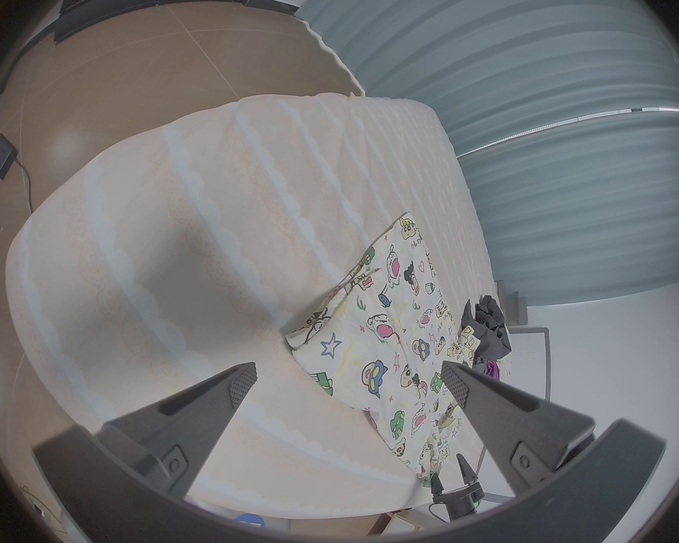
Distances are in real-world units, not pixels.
distance from the point at (477, 231) to the point at (420, 320): 0.921 meters
the point at (477, 231) behind the point at (471, 255) (depth): 0.212 meters
the point at (290, 447) z-depth: 0.147 meters
deeper object, the point at (274, 98) vs the point at (500, 371): the point at (500, 371)
